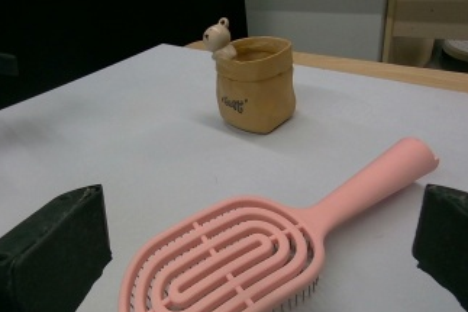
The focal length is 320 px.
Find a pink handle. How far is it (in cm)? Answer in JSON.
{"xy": [407, 161], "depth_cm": 20.9}
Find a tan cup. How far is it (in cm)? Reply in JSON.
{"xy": [255, 97], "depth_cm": 29.8}
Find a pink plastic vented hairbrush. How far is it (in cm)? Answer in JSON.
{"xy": [218, 270], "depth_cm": 15.9}
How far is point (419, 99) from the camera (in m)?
0.325
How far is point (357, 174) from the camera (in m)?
0.209
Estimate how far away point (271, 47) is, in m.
0.326
